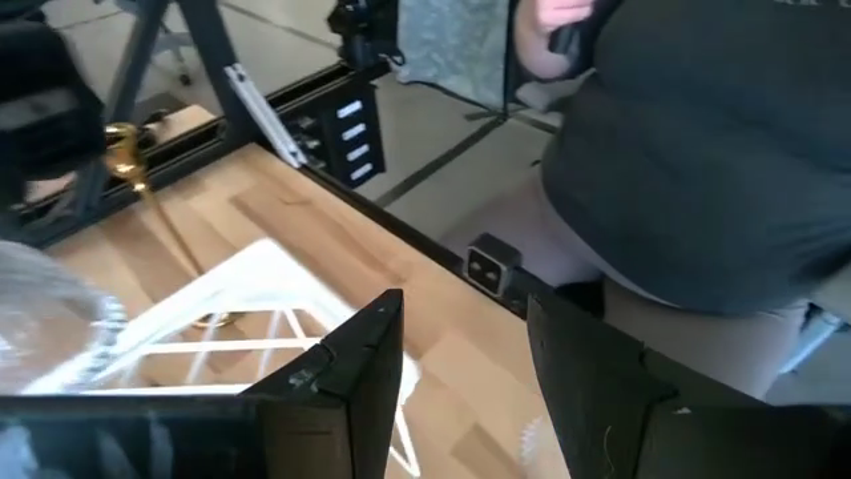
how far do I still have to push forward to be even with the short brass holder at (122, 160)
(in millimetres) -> 207 mm.
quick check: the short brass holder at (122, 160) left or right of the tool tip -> Left.
